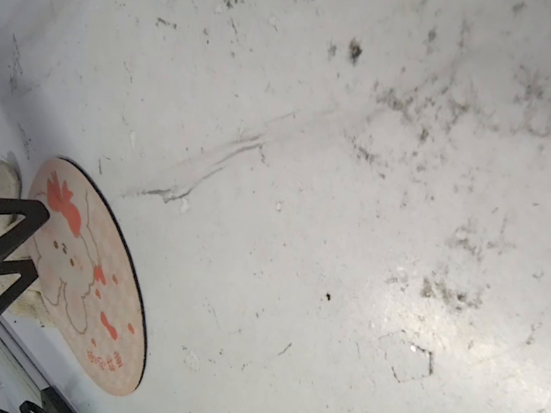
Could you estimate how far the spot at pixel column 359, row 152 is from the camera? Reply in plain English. The spot at pixel column 359, row 152 lies at roughly 18.1 cm from the camera.
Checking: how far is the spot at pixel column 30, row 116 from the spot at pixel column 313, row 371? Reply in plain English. Measured in 3D, the distance from the spot at pixel column 30, row 116 to the spot at pixel column 313, row 371 is 31.0 cm.
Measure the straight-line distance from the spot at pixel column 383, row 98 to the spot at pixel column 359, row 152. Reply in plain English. The spot at pixel column 383, row 98 and the spot at pixel column 359, row 152 are 2.1 cm apart.
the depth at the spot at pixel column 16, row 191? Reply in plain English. The spot at pixel column 16, row 191 sits 46.0 cm from the camera.
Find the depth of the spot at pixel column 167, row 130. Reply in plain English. From the lens, the spot at pixel column 167, row 130 is about 27.5 cm away.
